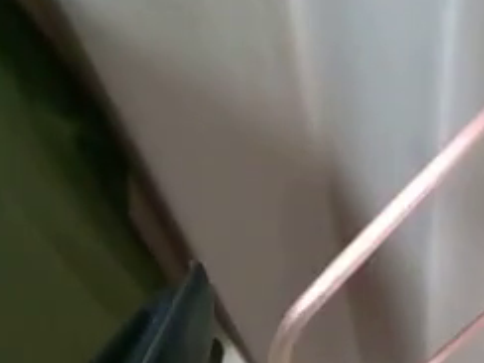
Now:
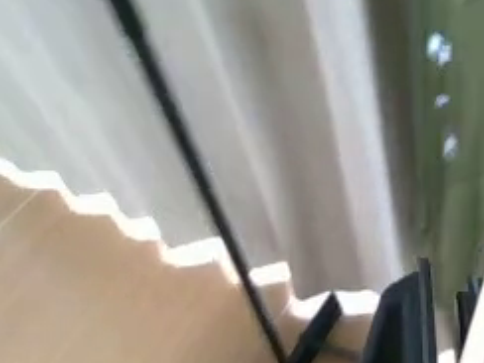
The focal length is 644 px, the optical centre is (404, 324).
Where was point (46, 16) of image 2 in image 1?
out of view
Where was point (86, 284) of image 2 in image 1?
out of view
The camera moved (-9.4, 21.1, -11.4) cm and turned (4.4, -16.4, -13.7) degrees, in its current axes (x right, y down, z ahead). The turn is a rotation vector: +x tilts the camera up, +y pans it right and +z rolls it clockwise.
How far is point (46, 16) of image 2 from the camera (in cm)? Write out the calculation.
Same point in image 1: out of view, so can't triangulate
Depth by eye ≈ 87.8 cm
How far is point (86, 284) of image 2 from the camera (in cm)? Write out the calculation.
Same point in image 1: out of view, so can't triangulate
Depth by eye ≈ 141.4 cm
